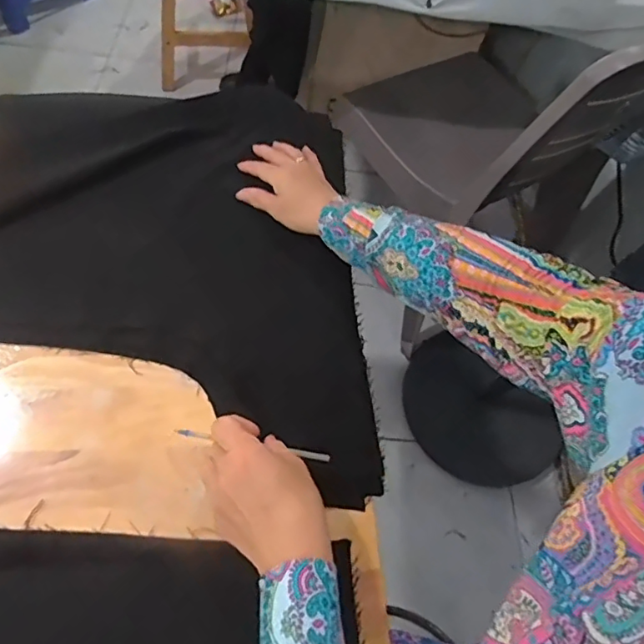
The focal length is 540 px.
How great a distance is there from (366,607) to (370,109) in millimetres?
914

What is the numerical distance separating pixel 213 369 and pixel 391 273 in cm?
18.9

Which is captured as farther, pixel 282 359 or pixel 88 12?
pixel 88 12

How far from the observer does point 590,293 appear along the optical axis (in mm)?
364

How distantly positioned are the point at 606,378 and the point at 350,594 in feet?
0.859

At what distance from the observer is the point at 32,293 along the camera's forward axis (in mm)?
502

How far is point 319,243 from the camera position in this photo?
55.9 cm

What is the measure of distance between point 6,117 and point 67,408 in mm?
358

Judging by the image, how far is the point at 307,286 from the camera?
1.760 ft

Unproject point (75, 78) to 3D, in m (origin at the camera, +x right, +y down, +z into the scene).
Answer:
(-0.778, -0.765, 1.575)

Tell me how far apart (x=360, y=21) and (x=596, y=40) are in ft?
2.098

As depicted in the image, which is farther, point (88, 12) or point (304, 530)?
point (88, 12)

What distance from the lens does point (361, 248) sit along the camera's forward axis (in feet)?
1.693

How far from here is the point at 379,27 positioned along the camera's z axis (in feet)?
4.384

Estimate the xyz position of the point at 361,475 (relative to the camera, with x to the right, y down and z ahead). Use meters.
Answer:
(0.032, 0.129, 0.480)

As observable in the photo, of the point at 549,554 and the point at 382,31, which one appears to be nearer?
the point at 549,554

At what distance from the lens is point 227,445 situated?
411 mm

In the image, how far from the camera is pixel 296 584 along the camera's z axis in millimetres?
356

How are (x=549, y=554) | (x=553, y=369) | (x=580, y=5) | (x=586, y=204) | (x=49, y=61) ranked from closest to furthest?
(x=549, y=554) → (x=553, y=369) → (x=580, y=5) → (x=586, y=204) → (x=49, y=61)

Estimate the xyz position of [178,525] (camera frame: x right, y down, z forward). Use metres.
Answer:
(-0.117, 0.163, 0.449)

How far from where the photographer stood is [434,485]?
121.8 cm

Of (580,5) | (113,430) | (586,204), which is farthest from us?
(586,204)

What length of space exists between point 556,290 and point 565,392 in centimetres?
7.4
